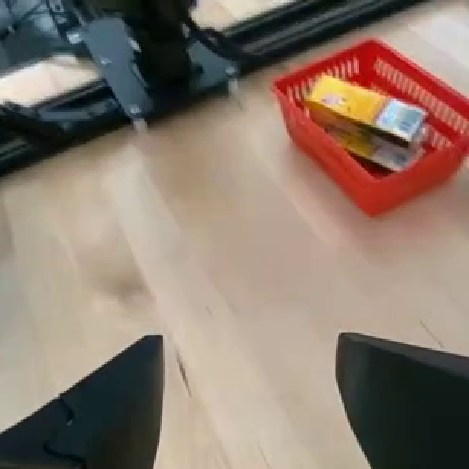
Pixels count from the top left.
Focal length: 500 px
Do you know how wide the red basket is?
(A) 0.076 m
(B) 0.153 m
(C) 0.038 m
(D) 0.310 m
(B)
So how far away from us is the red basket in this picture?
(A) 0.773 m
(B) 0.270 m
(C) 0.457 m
(C)
